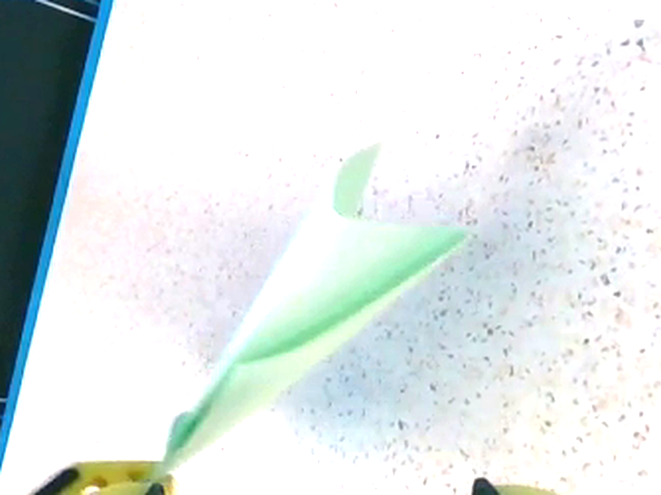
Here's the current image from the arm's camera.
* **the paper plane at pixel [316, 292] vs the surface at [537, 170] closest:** the paper plane at pixel [316, 292]
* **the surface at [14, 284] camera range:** 0.831 m
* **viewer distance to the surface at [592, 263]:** 0.312 m
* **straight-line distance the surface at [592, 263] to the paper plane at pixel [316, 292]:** 0.122 m
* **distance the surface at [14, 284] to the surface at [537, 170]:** 0.660 m
